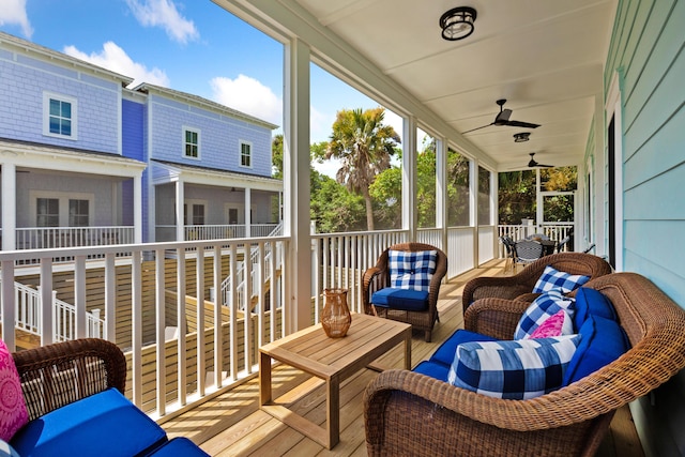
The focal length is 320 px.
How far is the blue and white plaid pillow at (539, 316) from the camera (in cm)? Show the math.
Edges: (514, 332), (574, 332)
Actual span: about 27.8 cm
Span in the image = 574 - 514 = 60 px
Depth = focal length * actual span / span in the image = 320 * 27.8 / 60 = 148.3 cm
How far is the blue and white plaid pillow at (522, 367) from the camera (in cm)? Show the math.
Edges: (448, 374), (568, 365)
Actual span: about 34.8 cm
Span in the image = sqrt((568 - 448)^2 + (374 - 365)^2) = 120 px
Depth = focal length * actual span / span in the image = 320 * 34.8 / 120 = 92.8 cm
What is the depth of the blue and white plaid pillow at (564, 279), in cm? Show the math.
Edges: (537, 279), (589, 279)
Actual span: about 36.1 cm
Span in the image = 589 - 537 = 52 px
Depth = focal length * actual span / span in the image = 320 * 36.1 / 52 = 222.2 cm
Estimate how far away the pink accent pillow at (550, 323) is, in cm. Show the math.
Edges: (526, 338), (573, 332)
Actual span: about 18.9 cm
Span in the image = sqrt((573 - 526)^2 + (338 - 332)^2) = 47 px
Depth = focal length * actual span / span in the image = 320 * 18.9 / 47 = 128.7 cm
